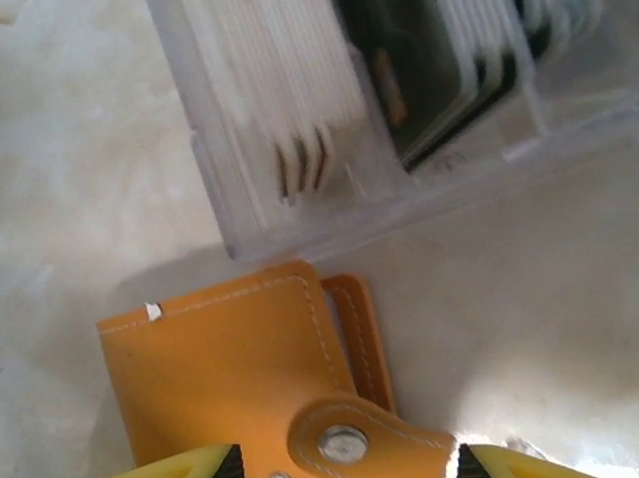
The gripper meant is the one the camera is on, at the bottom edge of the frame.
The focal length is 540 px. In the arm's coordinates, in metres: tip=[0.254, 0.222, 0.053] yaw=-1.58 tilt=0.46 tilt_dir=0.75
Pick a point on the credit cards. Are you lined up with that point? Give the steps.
Credit cards: pixel (437, 46)
Spot straight below the gripper: (382, 424)
Offset right in the picture ≈ 0.017 m
Offset up in the picture ≈ 0.064 m
Picture right, in the arm's axes = (cos(yaw), sin(yaw)) = (cos(-1.58), sin(-1.58)) = (-0.009, -1.000)
Picture up, in the arm's axes = (-sin(yaw), cos(yaw)) = (1.000, -0.009)
Move = offset right × picture right + offset up × picture up = 0.017 × (-0.009, -1.000) + 0.064 × (1.000, -0.009) = (0.064, -0.018) m
Goal = tip + move = (0.254, 0.222) + (0.064, -0.018) = (0.318, 0.204) m
Distance to move = √(0.064² + (-0.018)²) = 0.066 m
Lined up (within 0.02 m)? 0.066 ≥ 0.02, so no
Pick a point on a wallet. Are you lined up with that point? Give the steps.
Wallet: pixel (226, 372)
Spot straight below the gripper: (382, 424)
Offset right in the picture ≈ -0.039 m
Offset up in the picture ≈ 0.006 m
Picture right, in the arm's axes = (cos(yaw), sin(yaw)) = (cos(-1.58), sin(-1.58)) = (-0.009, -1.000)
Picture up, in the arm's axes = (-sin(yaw), cos(yaw)) = (1.000, -0.009)
Move = offset right × picture right + offset up × picture up = -0.039 × (-0.009, -1.000) + 0.006 × (1.000, -0.009) = (0.006, 0.039) m
Goal = tip + move = (0.254, 0.222) + (0.006, 0.039) = (0.260, 0.261) m
Distance to move = √(0.006² + 0.039²) = 0.039 m
Lined up (within 0.02 m)? 0.039 ≥ 0.02, so no
